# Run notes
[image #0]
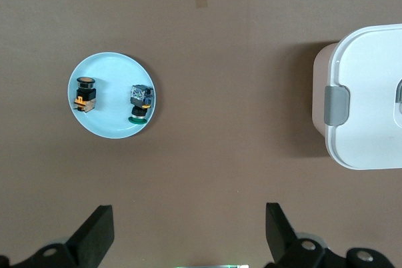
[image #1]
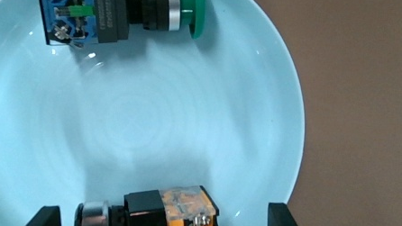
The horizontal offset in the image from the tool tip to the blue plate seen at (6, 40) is 8.8 centimetres to the left.
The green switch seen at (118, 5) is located 10.1 centimetres from the end effector's fingertips.
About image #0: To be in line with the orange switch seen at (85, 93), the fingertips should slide 23.8 centimetres to the left.
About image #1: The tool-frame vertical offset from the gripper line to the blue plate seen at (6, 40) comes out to 8.1 centimetres up.
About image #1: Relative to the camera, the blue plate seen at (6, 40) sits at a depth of 18.8 centimetres.
